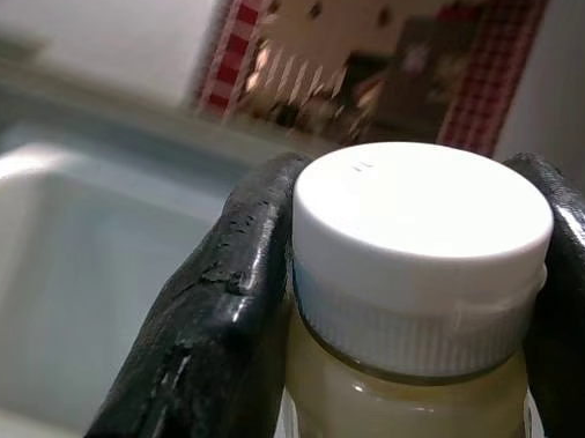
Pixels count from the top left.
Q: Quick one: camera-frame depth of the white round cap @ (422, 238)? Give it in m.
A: 0.057 meters
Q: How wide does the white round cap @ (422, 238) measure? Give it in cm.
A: 3.3 centimeters
